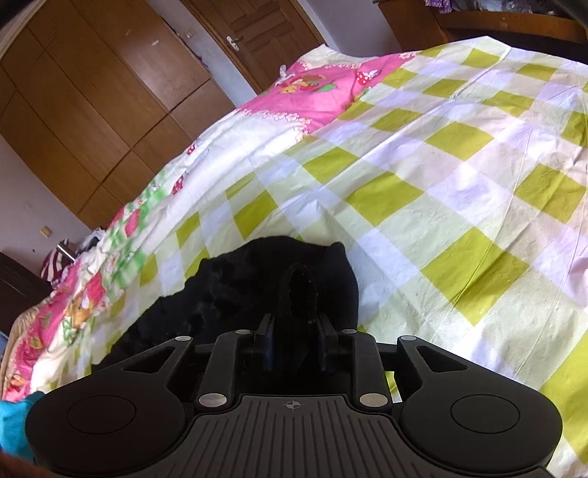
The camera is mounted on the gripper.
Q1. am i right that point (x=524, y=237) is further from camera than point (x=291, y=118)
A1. no

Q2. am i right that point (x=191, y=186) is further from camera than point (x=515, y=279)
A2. yes

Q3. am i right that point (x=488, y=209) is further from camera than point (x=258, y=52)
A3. no

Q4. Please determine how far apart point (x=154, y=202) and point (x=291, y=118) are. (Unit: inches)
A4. 18.2 inches

